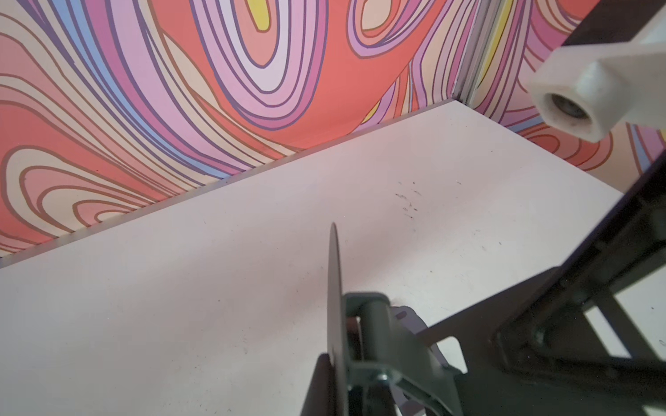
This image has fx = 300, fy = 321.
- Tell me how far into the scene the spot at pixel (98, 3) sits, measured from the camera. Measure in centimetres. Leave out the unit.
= 30.5
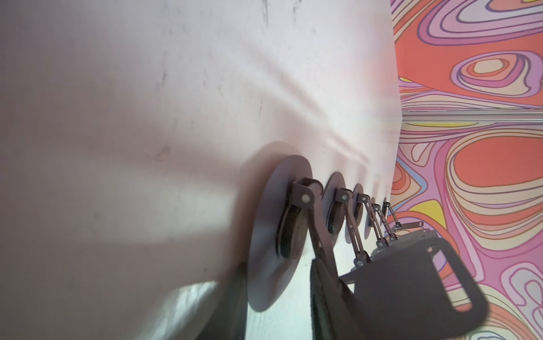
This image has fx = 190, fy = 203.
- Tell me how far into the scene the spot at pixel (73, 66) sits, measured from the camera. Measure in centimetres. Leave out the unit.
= 4.3
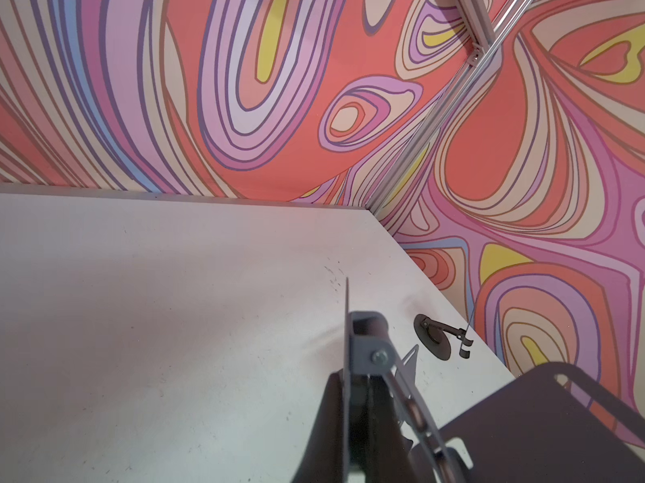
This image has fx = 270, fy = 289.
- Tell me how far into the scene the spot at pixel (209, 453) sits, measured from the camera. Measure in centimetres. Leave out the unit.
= 22.0
